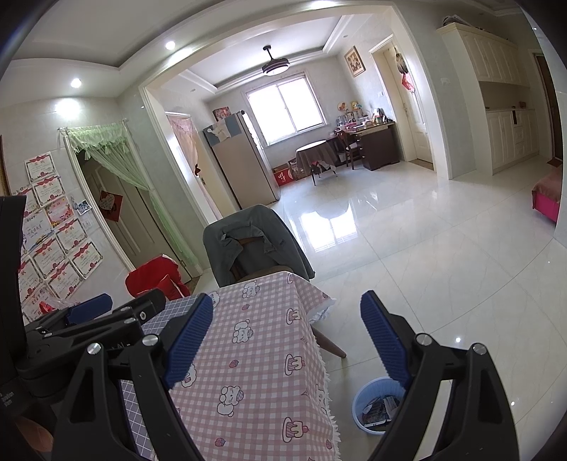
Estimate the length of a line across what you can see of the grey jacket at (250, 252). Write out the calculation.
Actual span ≈ 55.4 cm
Endpoints: (211, 267), (294, 237)
Apparent span = √((294 - 211)² + (267 - 237)²) = 88 px
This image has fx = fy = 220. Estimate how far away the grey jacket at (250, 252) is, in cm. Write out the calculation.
Distance = focal length · actual span / apparent span = 220 · 55.4 / 88 = 138.5 cm
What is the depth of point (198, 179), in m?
2.555
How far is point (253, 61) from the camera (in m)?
3.113
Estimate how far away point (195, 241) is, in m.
2.493
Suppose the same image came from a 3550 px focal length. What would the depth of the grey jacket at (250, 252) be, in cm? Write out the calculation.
Distance = focal length · actual span / apparent span = 3550 · 55.4 / 88 = 2234.9 cm
